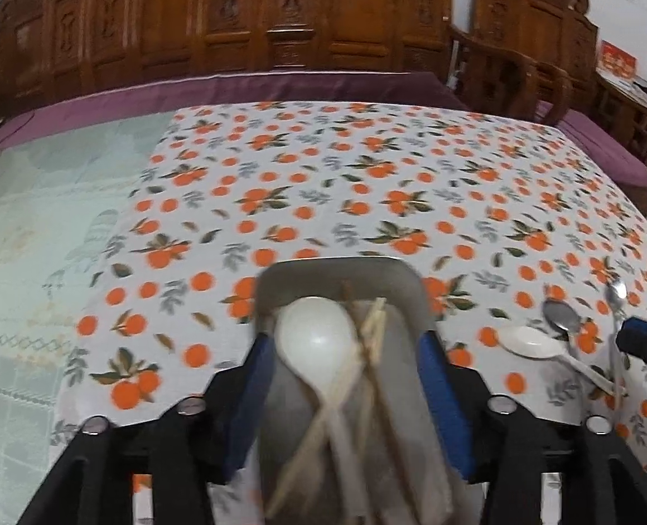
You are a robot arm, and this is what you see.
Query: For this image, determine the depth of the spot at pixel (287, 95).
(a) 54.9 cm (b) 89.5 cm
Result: (b)
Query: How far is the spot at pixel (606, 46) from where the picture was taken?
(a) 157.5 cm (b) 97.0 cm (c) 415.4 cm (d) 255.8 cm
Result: (b)
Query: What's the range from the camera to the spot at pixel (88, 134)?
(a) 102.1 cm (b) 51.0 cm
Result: (b)
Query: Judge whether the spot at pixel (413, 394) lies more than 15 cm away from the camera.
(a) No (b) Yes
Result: (b)
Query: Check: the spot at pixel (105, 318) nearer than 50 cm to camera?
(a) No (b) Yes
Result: (b)
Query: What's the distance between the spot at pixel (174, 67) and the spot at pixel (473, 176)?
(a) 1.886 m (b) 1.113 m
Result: (b)
